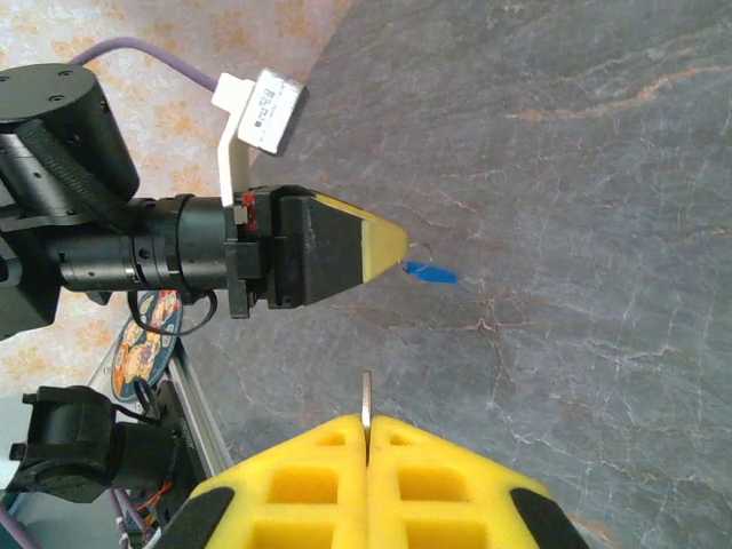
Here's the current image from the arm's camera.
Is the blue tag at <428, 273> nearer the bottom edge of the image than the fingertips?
No.
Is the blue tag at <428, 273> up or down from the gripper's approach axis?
Down.
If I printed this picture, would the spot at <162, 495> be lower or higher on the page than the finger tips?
Lower.
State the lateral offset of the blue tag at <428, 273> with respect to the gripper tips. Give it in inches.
1.7 inches right.
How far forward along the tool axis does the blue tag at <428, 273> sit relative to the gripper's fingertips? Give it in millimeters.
233 millimeters.
